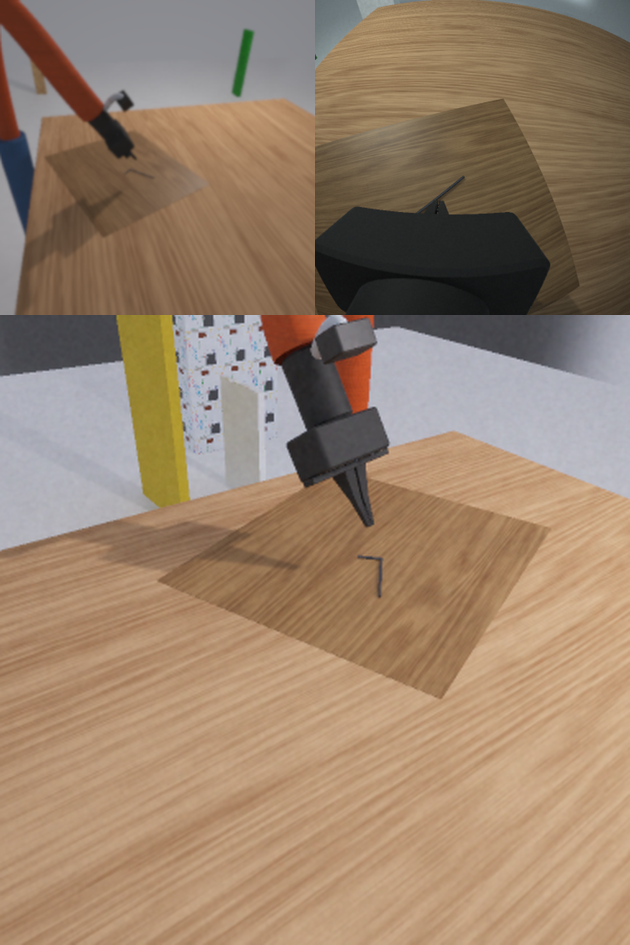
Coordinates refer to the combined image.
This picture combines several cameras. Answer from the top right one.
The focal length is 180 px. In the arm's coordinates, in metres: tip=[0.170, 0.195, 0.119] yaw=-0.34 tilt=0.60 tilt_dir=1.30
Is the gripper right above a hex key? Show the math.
Hex key: at (440, 195)
Where the gripper would land if lowered vertically: (443, 210)
Gap right in the picture ≈ -0.005 m
Gap up in the picture ≈ 0.016 m
Picture right, in the arm's axes = (cos(yaw), sin(yaw)) = (cos(-0.34), sin(-0.34)) = (0.943, -0.333)
Picture up, in the arm's axes = (-sin(yaw), cos(yaw)) = (0.333, 0.943)
Move = gap right · picture right + gap up · picture up = -0.005 · (0.943, -0.333) + 0.016 · (0.333, 0.943) = (0.001, 0.017) m
Target = tip + move = (0.170, 0.195) + (0.001, 0.017) = (0.171, 0.212) m
Distance to move = √(0.001² + 0.017²) = 0.017 m
Lined up (within 0.02 m)? 0.017 < 0.02, so yes
